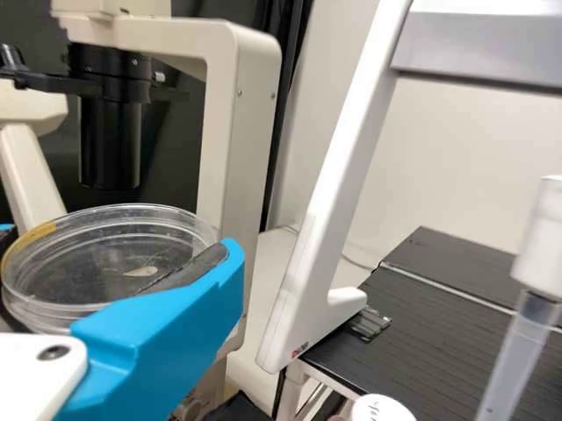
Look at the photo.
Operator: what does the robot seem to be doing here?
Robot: handling a clear round dish
Operator: From where this photo was taken, how far away is the point at (246, 123)? In inches, please. Round it.
Robot: 9 inches.
Operator: What's the length of the vector from the cream microscope @ (237, 132) to the point at (472, 197)? In inches, please. Round it.
Robot: 29 inches.
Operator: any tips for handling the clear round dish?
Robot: grip it gently and keep it level
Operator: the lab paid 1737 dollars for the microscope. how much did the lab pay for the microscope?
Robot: 1737 dollars
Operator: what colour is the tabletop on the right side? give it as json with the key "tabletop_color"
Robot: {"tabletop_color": "black"}
